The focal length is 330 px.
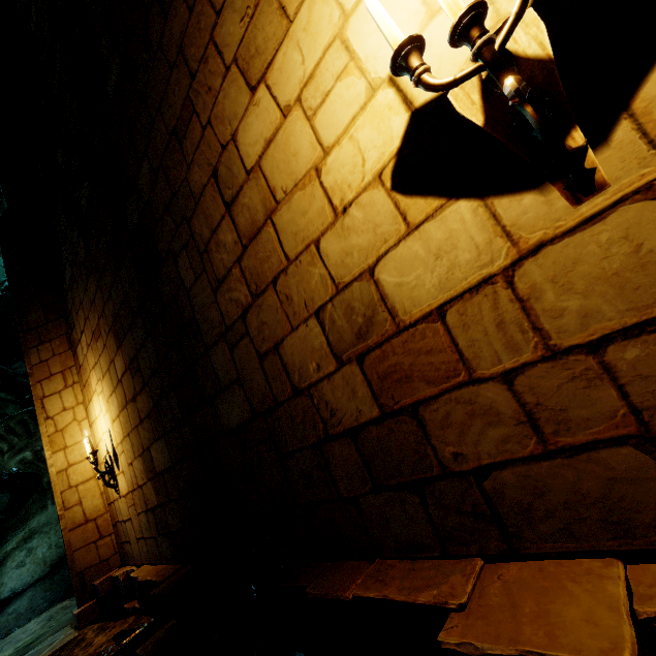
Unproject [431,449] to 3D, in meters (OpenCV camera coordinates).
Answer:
(0.46, 0.54, 1.47)

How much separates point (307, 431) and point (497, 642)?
1230 millimetres

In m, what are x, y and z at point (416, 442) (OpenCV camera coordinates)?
(0.41, 0.52, 1.51)

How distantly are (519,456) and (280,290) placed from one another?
1.45 meters

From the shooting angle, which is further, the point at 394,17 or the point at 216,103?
the point at 216,103

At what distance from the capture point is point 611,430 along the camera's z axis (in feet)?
3.42

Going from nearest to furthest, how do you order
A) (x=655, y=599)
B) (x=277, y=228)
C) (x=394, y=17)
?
1. (x=655, y=599)
2. (x=394, y=17)
3. (x=277, y=228)

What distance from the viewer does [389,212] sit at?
1463mm

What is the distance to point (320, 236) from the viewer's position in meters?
1.75

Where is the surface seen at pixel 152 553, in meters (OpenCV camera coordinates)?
(-2.27, 2.91, 4.27)

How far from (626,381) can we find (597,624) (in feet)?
2.21

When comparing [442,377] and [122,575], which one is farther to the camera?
[122,575]

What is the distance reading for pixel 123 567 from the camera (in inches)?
209

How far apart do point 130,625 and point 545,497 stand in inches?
219

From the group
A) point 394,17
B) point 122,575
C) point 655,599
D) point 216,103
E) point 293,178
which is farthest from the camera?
point 122,575

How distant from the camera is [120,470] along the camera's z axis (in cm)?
485

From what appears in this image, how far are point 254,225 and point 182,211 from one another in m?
1.03

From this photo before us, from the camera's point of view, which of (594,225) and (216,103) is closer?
(594,225)

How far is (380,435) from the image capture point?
164cm

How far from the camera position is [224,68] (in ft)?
7.05

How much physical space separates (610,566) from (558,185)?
3.99ft

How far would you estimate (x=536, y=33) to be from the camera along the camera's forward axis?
102 centimetres

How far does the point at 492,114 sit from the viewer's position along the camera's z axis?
1.13m
